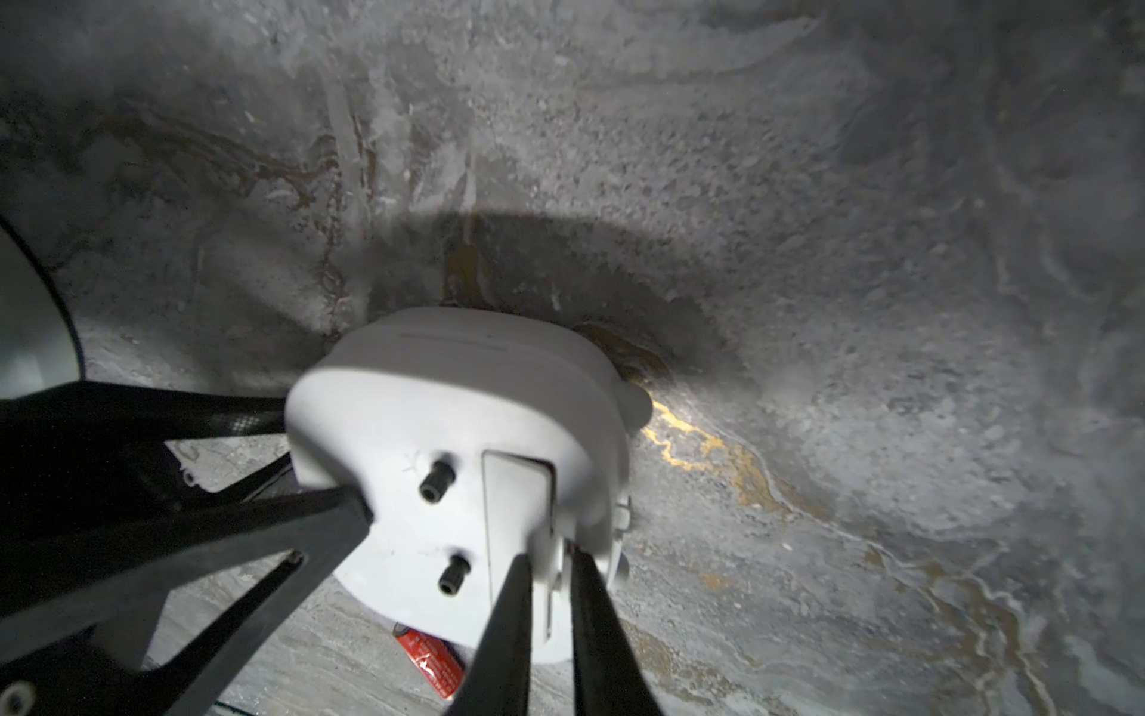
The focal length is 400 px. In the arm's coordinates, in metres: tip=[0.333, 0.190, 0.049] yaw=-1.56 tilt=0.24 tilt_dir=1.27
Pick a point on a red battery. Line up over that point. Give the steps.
Red battery: at (427, 650)
Spot straight below the gripper: (559, 571)
Offset right in the picture ≈ -0.070 m
Offset up in the picture ≈ -0.107 m
Picture right, in the arm's axes = (cos(yaw), sin(yaw)) = (cos(-1.56), sin(-1.56)) = (0.011, -1.000)
Picture up, in the arm's axes = (-sin(yaw), cos(yaw)) = (1.000, 0.011)
Move = offset right × picture right + offset up × picture up = -0.070 × (0.011, -1.000) + (-0.107) × (1.000, 0.011) = (-0.108, 0.069) m
Target = tip + move = (0.333, 0.190) + (-0.108, 0.069) = (0.225, 0.259) m
Distance to move = √((-0.108)² + 0.069²) = 0.128 m
Already lined up (within 0.02 m)? 0.128 ≥ 0.02, so no
